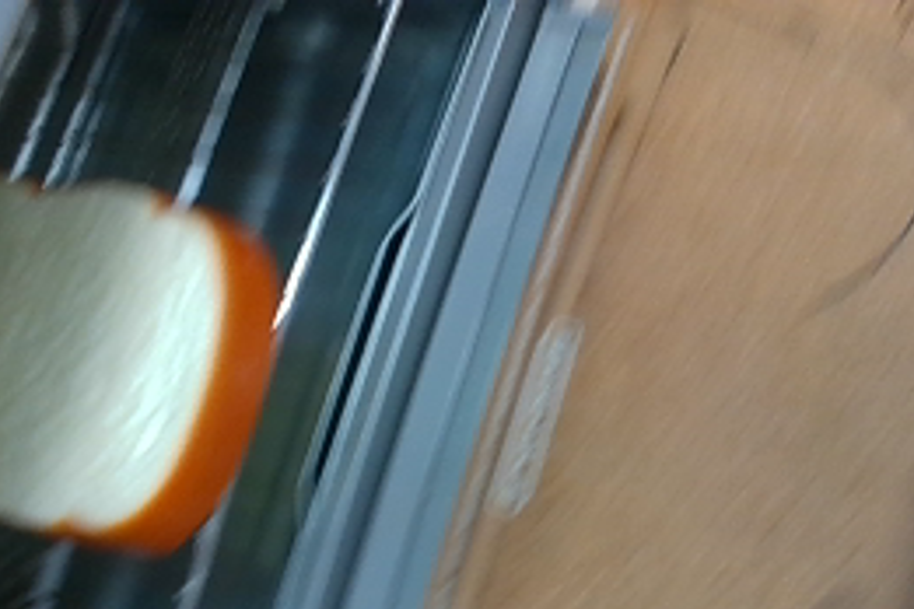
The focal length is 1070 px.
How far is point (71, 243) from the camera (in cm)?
31.0
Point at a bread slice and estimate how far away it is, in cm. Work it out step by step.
Location: (78, 376)
Opposite edges: (27, 525), (139, 190)
Size in the image = √((139 − 27)² + (525 − 190)²) = 353 px
Actual size ≈ 9.7 cm
Distance from the camera = focal length × actual size ÷ size in the image = 1070 × 9.7 ÷ 353 = 29.4 cm
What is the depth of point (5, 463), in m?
0.30
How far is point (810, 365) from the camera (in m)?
0.35
